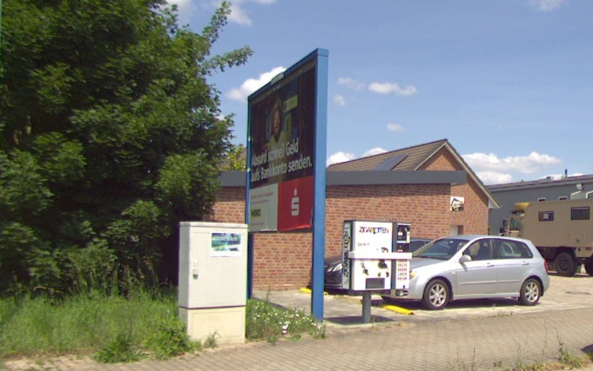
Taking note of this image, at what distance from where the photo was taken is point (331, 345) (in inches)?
296

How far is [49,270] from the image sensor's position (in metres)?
11.7

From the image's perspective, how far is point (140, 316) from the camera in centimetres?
773

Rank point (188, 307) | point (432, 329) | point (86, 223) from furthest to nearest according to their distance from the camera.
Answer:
point (86, 223)
point (432, 329)
point (188, 307)

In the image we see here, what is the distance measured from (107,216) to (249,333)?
18.5 feet

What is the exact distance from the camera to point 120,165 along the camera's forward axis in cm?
1206

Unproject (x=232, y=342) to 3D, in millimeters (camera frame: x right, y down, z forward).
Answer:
(-769, 1843, 7459)

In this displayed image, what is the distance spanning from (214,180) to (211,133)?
3.20ft

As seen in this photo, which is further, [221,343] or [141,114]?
[141,114]

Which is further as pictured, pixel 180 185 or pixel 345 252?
pixel 180 185

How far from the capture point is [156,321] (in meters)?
7.49

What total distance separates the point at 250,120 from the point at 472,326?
253 inches

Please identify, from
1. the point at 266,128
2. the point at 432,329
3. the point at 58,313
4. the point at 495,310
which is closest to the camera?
the point at 58,313

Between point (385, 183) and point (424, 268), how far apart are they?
5808mm

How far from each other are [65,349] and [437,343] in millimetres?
4432

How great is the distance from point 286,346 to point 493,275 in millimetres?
6287

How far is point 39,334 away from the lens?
6926 millimetres

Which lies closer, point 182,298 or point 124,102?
point 182,298

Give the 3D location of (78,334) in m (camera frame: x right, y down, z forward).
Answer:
(-2.48, 1.66, 7.29)

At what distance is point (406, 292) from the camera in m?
11.5

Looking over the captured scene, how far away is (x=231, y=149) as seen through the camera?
49.9 ft

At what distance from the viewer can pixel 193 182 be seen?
12.5m

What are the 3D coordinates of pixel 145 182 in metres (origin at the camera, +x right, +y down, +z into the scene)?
(-2.85, -0.03, 12.28)
